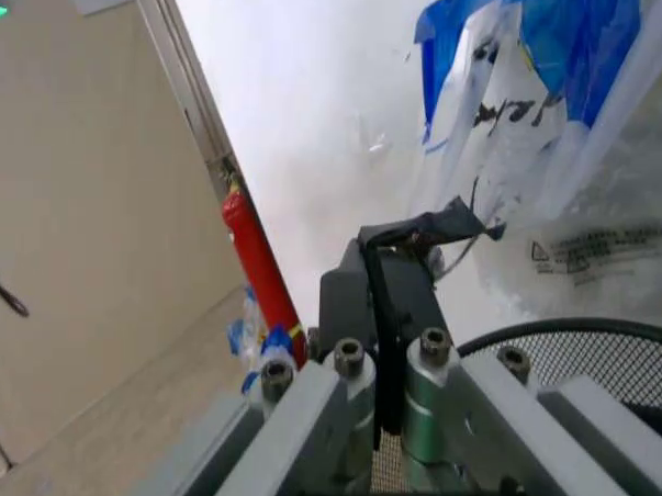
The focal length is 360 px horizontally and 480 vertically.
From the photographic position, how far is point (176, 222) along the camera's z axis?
203.2 centimetres

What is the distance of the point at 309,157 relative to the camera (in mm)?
695

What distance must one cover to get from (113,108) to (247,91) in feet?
4.84

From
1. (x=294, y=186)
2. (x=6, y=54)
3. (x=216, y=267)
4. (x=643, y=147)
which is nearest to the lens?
(x=643, y=147)

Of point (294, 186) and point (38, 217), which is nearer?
point (294, 186)

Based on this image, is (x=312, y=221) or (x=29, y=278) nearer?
(x=312, y=221)

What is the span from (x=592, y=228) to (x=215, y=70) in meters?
0.77

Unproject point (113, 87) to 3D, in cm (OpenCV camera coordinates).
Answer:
(-113.8, -62.9, 184.2)

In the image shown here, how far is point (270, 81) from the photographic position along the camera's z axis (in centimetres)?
69.4

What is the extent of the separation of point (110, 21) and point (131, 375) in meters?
1.41

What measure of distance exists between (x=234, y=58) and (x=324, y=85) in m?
0.26

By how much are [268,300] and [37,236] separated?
55.48 inches

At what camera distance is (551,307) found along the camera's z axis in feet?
1.20

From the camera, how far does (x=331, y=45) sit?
558 millimetres

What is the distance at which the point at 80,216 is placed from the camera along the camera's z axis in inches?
69.50

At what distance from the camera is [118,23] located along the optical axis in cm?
185.9

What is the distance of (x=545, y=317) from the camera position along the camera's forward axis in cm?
37.4

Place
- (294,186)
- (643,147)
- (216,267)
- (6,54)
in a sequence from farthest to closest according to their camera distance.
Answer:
(216,267)
(6,54)
(294,186)
(643,147)

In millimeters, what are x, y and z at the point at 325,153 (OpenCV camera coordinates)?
(-12, -131, 659)

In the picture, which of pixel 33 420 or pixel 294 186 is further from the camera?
pixel 33 420

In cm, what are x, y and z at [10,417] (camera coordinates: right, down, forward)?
(-152.3, 60.4, 165.2)

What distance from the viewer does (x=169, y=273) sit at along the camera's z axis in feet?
6.61

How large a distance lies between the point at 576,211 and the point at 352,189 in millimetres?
376
